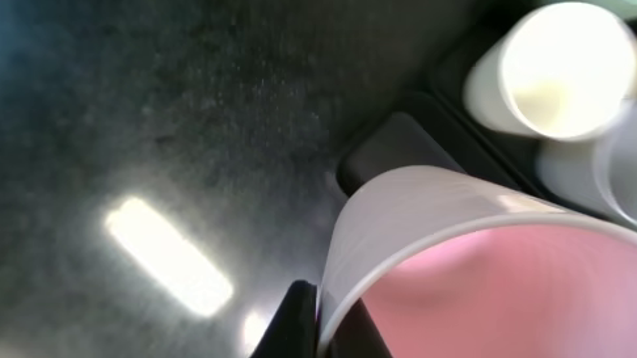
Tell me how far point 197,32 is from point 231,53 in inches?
1.13

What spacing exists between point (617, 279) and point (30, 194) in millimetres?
337

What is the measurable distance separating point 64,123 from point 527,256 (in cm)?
30.2

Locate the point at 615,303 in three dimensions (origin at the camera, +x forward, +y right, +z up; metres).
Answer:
(0.105, 0.072, -0.030)

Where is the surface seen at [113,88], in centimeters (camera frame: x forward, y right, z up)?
(29.8, -14.8, 6.5)

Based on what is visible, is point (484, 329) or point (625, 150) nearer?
point (484, 329)

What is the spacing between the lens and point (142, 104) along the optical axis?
300 millimetres

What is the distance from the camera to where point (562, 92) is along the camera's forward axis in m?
0.24

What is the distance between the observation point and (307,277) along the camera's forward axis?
1.018 feet

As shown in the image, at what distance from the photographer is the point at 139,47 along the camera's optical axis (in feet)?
0.98

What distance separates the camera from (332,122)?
310 millimetres

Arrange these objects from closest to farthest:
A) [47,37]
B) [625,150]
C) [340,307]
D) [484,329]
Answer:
[340,307]
[484,329]
[625,150]
[47,37]

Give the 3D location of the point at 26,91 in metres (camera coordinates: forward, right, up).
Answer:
(0.293, -0.209, 0.063)

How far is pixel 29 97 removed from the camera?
0.962 ft

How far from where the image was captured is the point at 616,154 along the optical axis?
25.3 cm

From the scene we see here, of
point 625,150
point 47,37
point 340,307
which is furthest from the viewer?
point 47,37

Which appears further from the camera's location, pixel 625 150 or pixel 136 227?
pixel 136 227

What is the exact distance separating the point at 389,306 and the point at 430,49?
0.734 feet

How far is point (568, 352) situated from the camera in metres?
0.11

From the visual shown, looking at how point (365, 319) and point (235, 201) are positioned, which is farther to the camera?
point (235, 201)

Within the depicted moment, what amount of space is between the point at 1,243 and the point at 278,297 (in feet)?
0.67

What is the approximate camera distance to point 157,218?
301 mm

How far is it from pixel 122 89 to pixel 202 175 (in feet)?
0.28
